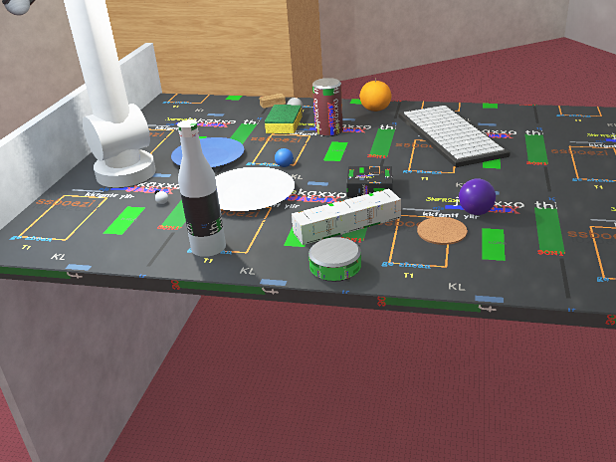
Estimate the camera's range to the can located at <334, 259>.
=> 3.4 feet
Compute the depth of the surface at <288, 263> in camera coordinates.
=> 3.6 feet
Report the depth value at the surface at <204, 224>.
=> 3.6 feet
